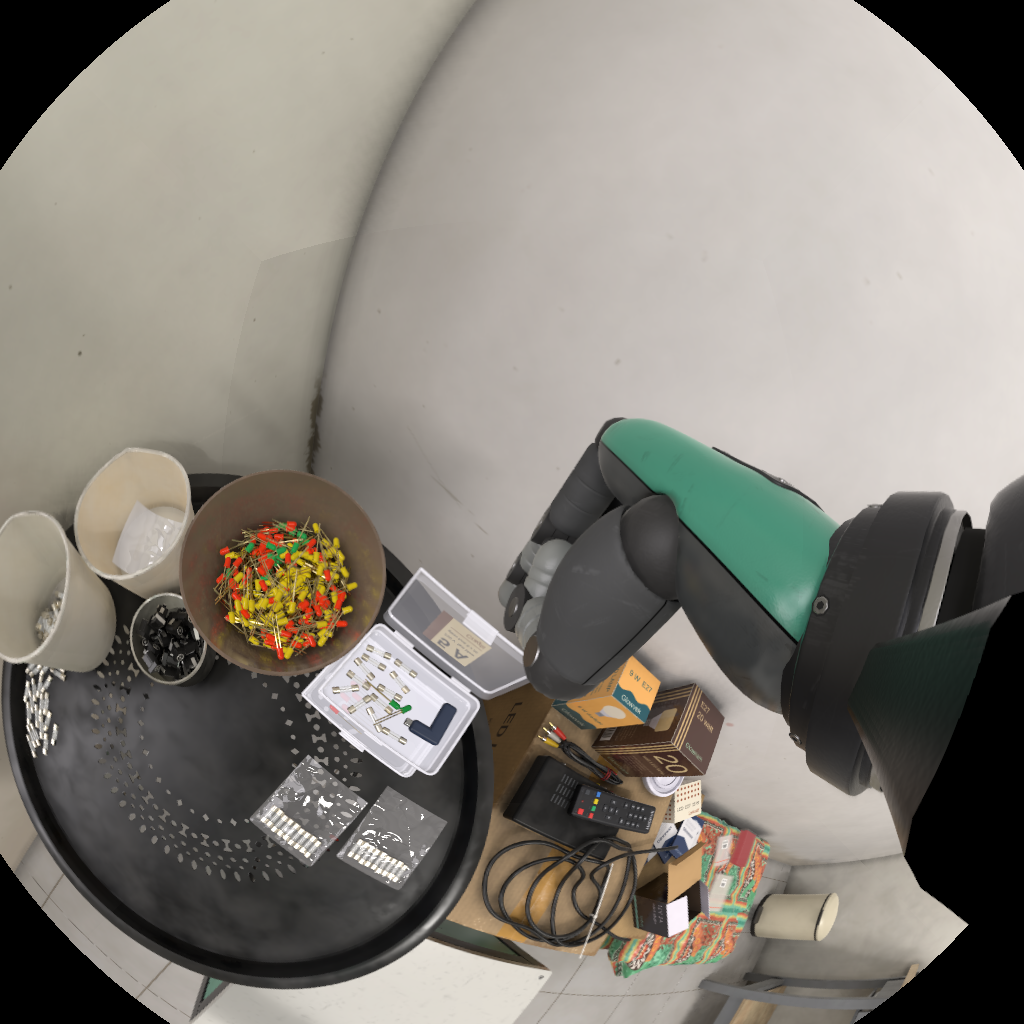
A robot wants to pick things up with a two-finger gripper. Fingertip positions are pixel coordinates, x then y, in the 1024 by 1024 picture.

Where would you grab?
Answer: [[416, 756], [432, 687]]

